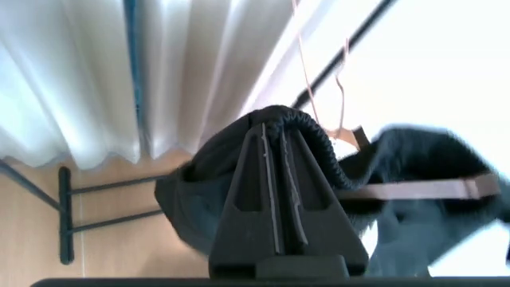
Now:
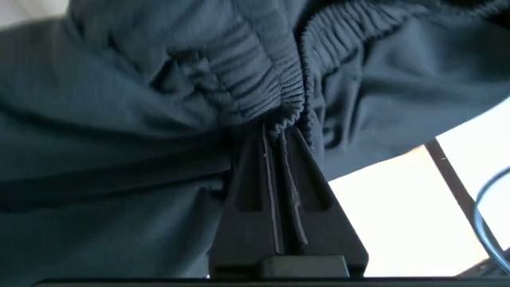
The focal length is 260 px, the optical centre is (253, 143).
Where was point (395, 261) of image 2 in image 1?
out of view
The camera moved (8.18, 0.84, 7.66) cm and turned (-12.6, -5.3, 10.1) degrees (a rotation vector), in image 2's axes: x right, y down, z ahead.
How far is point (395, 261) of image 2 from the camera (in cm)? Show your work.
In image 1: out of view, so can't triangulate
Depth by eye: about 121.9 cm
